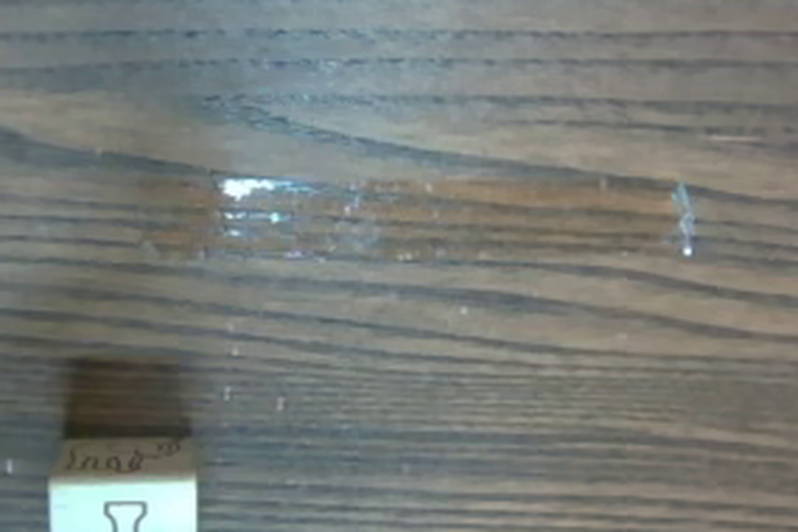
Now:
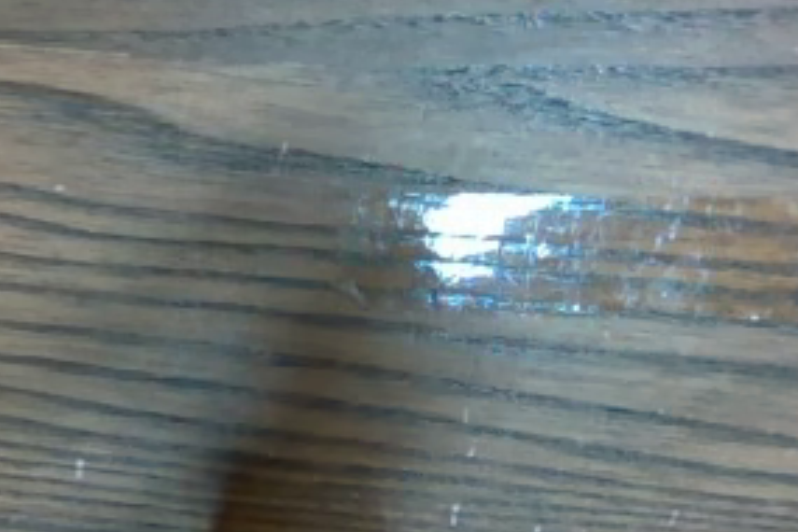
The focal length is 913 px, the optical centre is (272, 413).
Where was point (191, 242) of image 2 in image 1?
[37, 217]
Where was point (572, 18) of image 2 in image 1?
[286, 63]
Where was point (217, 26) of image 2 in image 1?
[45, 66]
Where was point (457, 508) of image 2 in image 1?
[229, 389]
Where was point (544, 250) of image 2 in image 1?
[275, 217]
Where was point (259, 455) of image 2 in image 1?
[92, 361]
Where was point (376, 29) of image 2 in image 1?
[157, 69]
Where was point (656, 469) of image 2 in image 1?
[353, 356]
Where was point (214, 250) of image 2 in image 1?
[54, 222]
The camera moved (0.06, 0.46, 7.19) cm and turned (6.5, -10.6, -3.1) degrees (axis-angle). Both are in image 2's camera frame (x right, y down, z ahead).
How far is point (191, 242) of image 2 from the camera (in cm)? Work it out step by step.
Same point in image 1: (37, 217)
Lens distortion: small
Corrected for the turn = (37, 217) rotated by (-6.5, 10.6, 3.1) degrees = (221, 320)
Parallax in y = 320 - 242 = 78 px
Pixels from centre = 320 - 413 = -93 px
Depth = (focal length · move down - pixels from centre · move ahead) / parallax = (913 · 0.46 - (-93) · 7.19) / 78 = (419.98 - (-668.67)) / 78 = 1088.65 / 78 = 14.0 cm
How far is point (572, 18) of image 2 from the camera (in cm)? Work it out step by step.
Same point in image 1: (286, 63)
Lens distortion: small
Corrected for the turn = (286, 63) rotated by (-6.5, 10.6, 3.1) degrees = (470, 177)
Parallax in y = 177 - 18 = 159 px
Pixels from centre = 177 - 413 = -236 px
Depth = (focal length · move down - pixels from centre · move ahead) / parallax = (913 · 0.46 - (-236) · 7.19) / 159 = (419.98 - (-1696.84)) / 159 = 2116.82 / 159 = 13.3 cm
